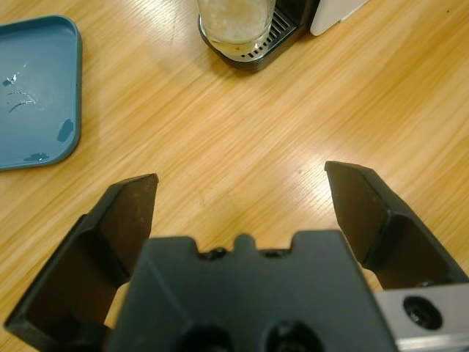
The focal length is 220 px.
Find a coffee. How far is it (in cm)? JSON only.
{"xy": [238, 49], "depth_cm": 20.6}
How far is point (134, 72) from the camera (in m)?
0.234
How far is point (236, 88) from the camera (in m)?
0.233
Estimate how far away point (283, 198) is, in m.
0.220
